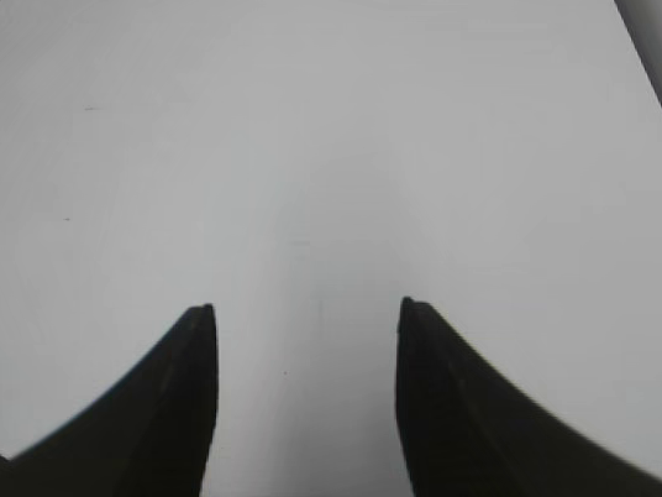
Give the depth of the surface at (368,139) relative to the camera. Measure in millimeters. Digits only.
440
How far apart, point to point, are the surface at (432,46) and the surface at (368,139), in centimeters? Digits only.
11.9
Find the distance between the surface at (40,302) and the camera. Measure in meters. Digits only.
0.356
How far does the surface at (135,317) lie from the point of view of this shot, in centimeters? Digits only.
35.6
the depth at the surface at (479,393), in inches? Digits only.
3.4
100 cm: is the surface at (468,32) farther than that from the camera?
No.
